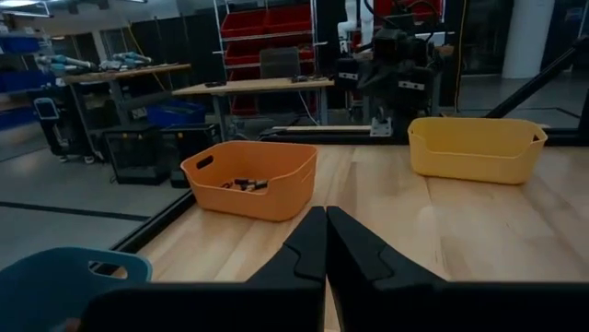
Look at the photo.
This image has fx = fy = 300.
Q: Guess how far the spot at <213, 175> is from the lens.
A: 538 millimetres.
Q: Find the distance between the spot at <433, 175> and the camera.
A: 535 millimetres.
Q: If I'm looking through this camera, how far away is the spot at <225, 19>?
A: 3782 millimetres.
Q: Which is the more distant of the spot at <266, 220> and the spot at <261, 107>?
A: The spot at <261, 107>.
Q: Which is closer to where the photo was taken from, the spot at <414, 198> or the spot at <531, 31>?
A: The spot at <414, 198>.
